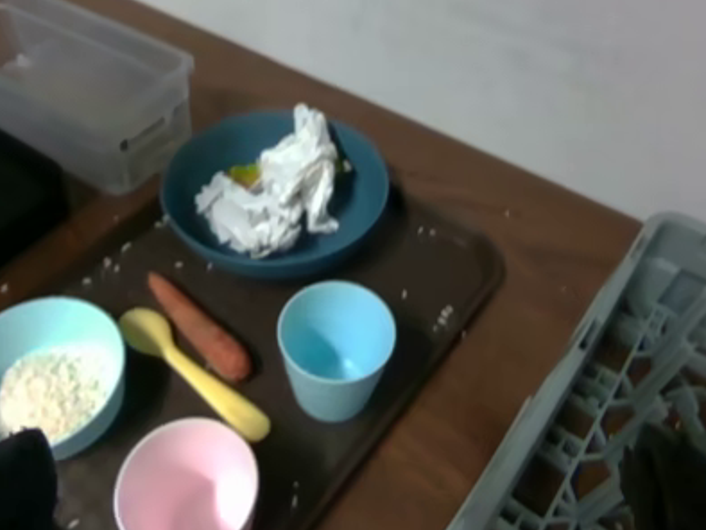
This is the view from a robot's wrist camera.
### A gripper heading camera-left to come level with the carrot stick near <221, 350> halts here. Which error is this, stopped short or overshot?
stopped short

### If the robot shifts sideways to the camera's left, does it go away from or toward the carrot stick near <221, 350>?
toward

